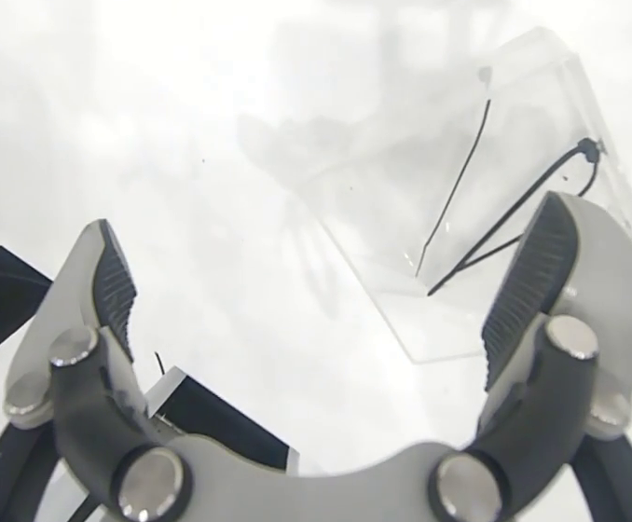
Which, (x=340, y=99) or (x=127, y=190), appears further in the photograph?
(x=127, y=190)

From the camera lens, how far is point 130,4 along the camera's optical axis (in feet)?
0.557

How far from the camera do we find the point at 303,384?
29.5cm

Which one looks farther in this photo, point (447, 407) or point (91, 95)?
point (447, 407)

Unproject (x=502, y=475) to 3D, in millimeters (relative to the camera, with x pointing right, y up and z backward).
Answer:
(26, -29, -63)

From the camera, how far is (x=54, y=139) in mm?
239

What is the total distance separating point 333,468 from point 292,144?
0.852 ft

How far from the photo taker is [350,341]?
0.832 feet

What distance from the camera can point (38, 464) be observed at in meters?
0.078

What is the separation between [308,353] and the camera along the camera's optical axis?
0.899 feet

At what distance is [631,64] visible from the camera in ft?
0.411

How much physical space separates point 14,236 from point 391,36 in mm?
321

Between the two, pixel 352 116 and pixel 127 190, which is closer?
pixel 352 116

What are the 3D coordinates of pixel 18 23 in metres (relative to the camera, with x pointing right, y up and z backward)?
(-0.156, 0.124, -0.197)

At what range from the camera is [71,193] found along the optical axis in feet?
0.869

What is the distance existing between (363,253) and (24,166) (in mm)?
229

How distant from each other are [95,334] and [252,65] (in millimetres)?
131

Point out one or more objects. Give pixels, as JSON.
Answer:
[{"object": "clear tray", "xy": [455, 199]}]
